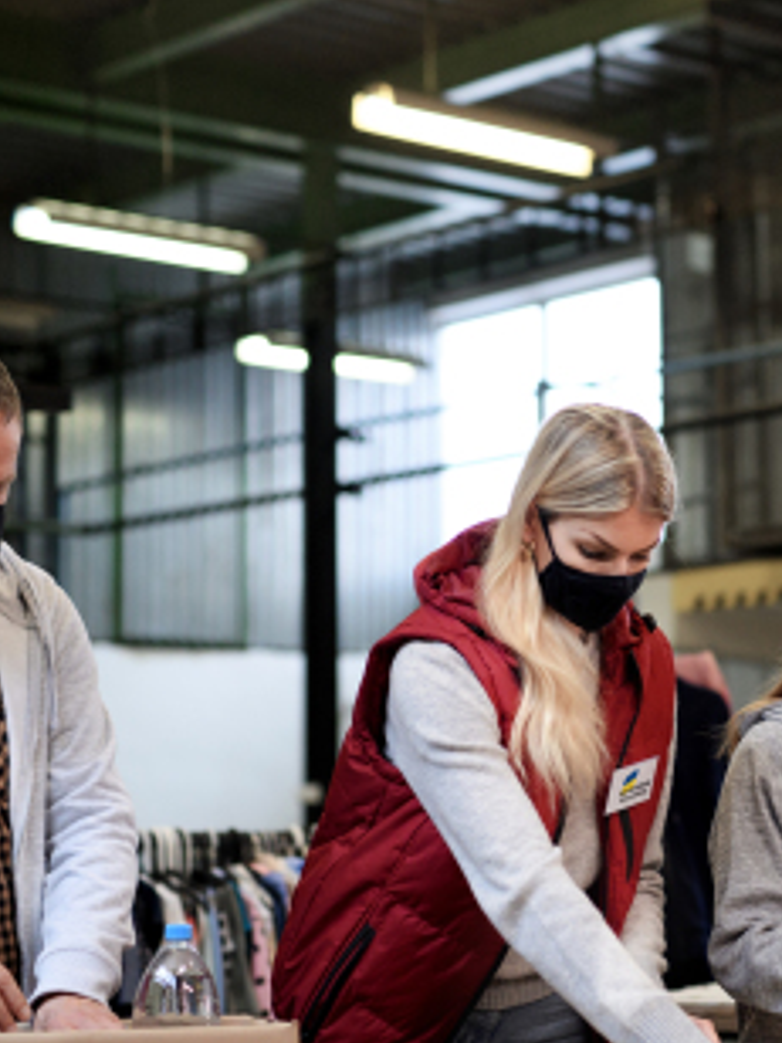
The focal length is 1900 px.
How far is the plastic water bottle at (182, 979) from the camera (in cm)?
201.0
